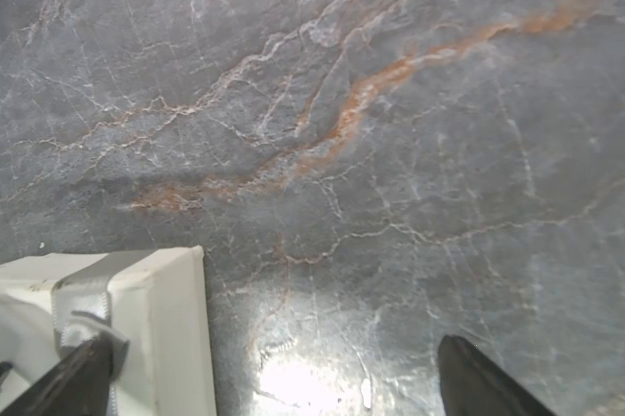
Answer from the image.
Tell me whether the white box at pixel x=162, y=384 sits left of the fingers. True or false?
True
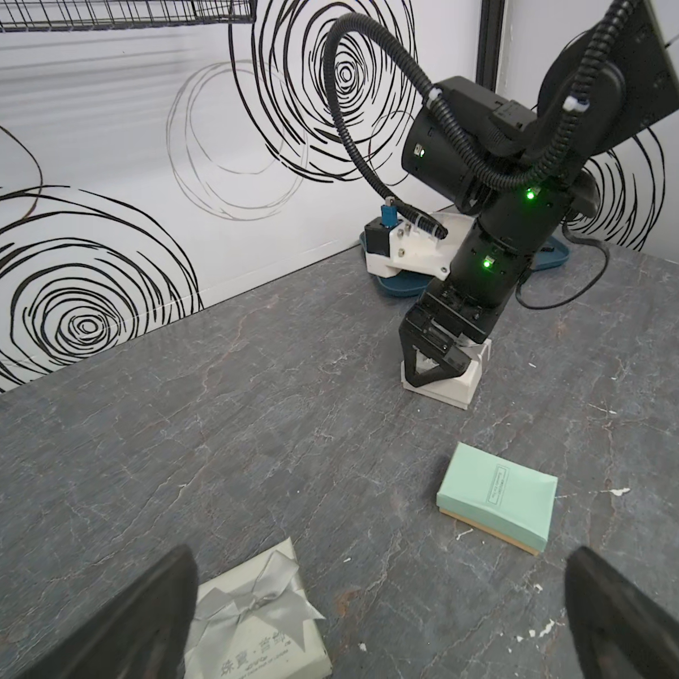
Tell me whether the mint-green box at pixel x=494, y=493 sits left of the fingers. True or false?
False
